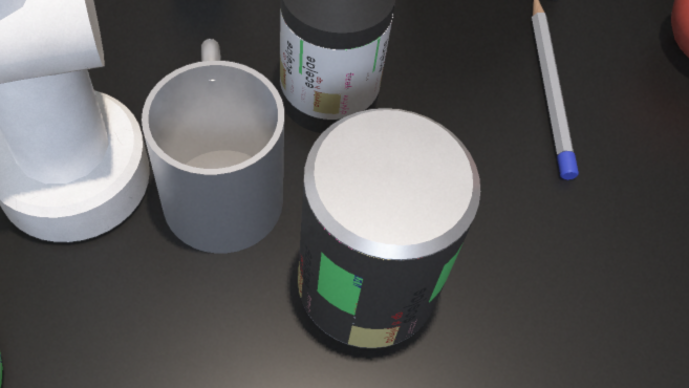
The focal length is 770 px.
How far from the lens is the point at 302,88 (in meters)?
0.430

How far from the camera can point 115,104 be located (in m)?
0.417

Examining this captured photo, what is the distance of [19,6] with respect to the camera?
0.937 feet

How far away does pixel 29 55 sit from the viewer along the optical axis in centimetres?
29.8

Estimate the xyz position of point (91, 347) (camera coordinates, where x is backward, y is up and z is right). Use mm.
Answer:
(-382, -77, -126)

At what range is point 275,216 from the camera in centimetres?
41.7

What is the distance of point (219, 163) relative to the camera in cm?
43.9

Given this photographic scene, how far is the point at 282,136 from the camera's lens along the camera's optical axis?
0.368 meters

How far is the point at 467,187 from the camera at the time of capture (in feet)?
1.040

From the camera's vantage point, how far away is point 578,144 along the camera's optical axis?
47.0cm
